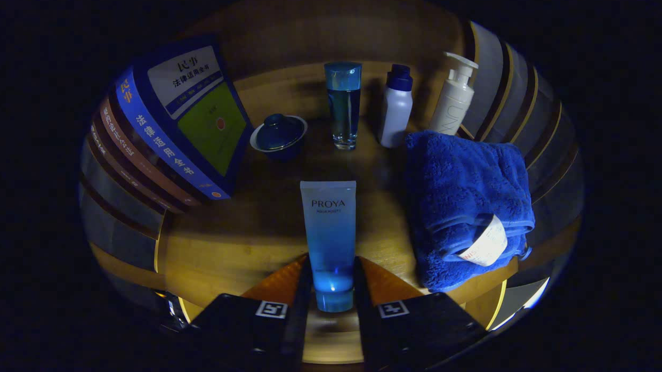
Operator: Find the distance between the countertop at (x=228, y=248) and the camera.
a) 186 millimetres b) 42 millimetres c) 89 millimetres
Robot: a
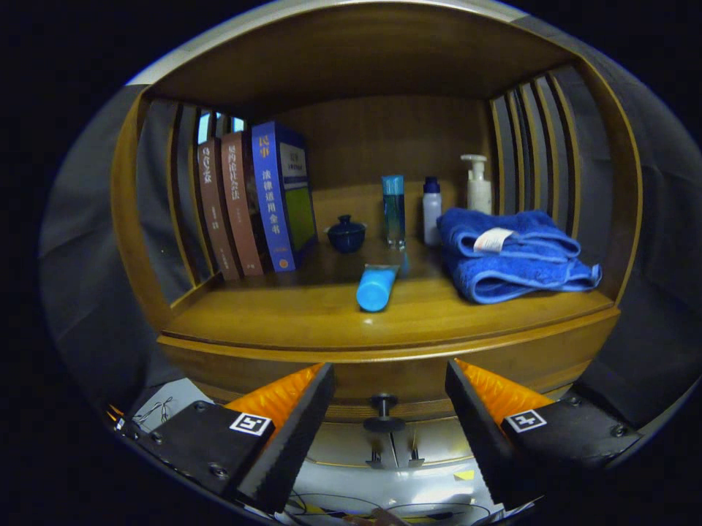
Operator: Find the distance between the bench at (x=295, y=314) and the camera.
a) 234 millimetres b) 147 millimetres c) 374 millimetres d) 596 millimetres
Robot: a
